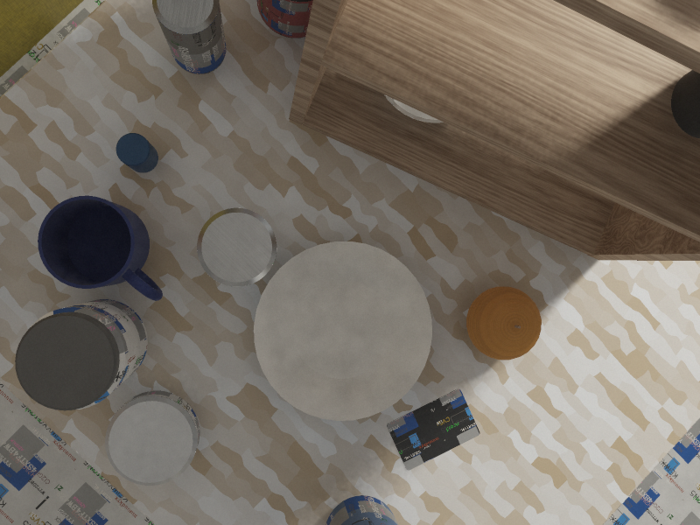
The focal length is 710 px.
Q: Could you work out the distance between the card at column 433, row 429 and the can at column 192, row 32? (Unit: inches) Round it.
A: approx. 18 inches
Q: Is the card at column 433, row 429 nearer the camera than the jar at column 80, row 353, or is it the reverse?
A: the jar
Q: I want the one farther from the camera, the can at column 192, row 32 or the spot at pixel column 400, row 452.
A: the spot at pixel column 400, row 452
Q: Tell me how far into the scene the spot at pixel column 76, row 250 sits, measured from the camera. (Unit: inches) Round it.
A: approx. 27 inches
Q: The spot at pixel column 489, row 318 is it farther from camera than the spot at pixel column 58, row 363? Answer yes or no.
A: yes
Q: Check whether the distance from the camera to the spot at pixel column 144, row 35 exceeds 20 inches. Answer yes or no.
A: yes
